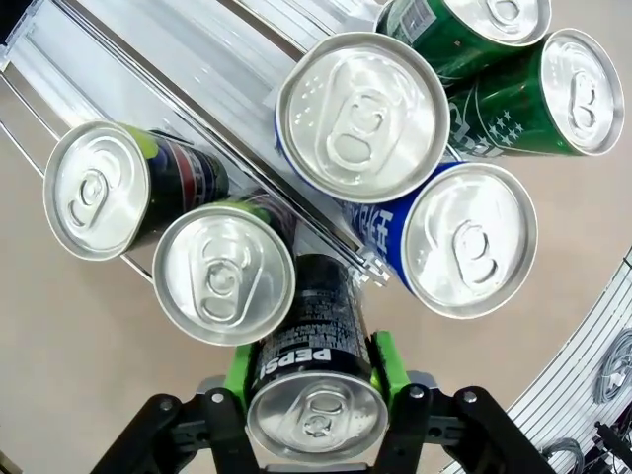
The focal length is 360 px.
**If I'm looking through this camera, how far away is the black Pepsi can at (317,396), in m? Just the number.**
0.10

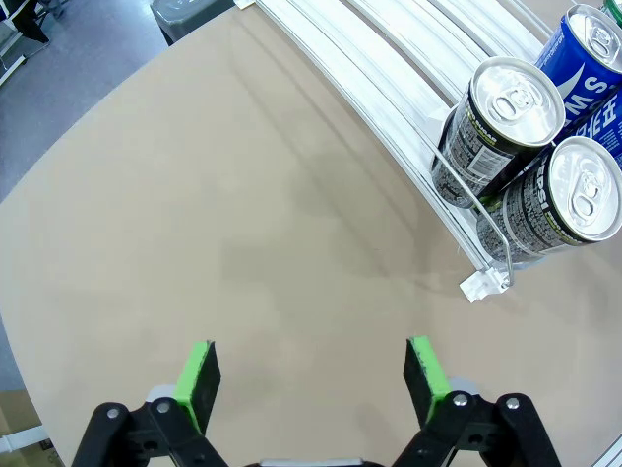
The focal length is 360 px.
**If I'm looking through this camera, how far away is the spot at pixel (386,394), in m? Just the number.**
0.24

